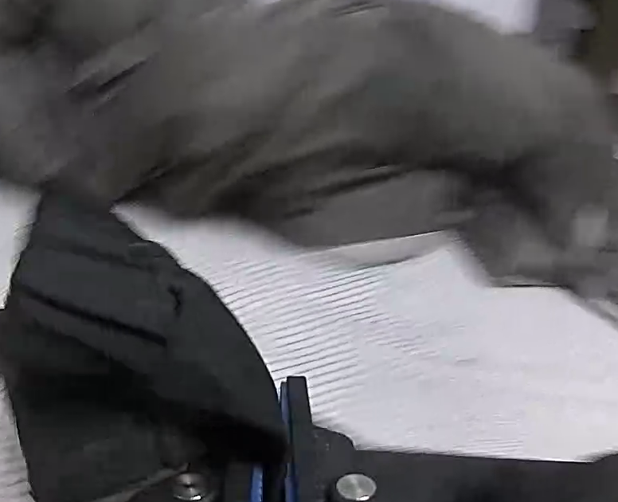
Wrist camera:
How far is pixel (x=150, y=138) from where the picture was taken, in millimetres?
Pixel (x=150, y=138) sits about 547mm away.
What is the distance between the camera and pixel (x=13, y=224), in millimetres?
Around 474mm.
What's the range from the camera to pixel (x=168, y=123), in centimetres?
Pixel (x=168, y=123) sits about 54.0cm away.
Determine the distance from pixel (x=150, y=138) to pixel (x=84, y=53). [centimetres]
Looks like 18.7cm.
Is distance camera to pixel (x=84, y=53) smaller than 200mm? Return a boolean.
false
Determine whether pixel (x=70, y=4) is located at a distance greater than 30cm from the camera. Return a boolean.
true
